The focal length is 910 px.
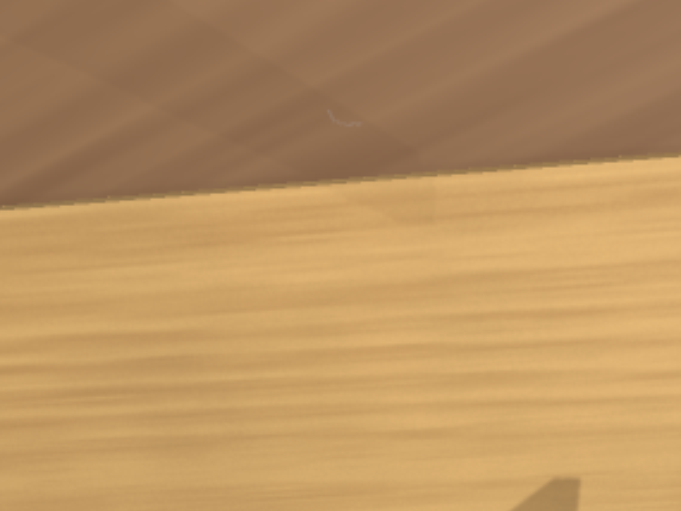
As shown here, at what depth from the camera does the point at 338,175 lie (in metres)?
0.151

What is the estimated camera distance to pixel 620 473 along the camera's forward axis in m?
0.173

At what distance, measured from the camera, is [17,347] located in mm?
171

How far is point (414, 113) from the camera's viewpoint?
144 millimetres

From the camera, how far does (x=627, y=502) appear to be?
17.6 cm

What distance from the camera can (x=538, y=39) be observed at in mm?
137

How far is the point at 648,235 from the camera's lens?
148 millimetres

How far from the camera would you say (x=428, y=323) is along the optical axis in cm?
16.0

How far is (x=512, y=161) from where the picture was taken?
14.6cm
